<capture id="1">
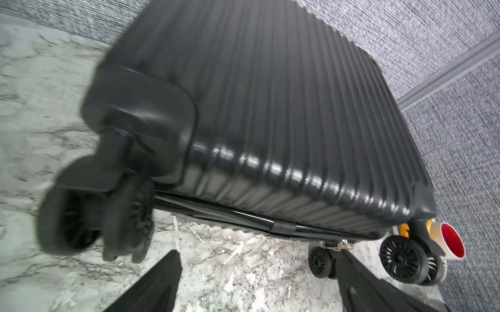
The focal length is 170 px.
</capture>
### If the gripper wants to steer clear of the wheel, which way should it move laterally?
left

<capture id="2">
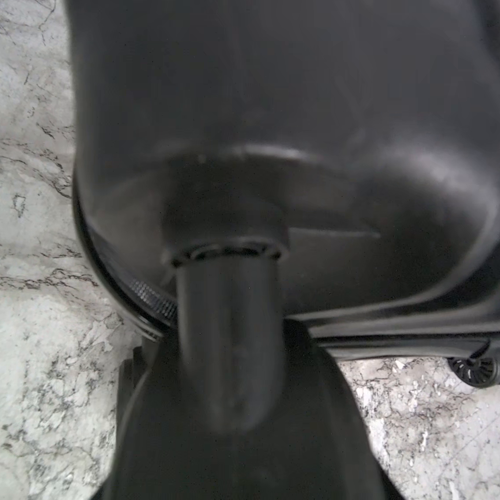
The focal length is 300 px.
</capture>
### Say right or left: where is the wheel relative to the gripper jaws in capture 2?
right

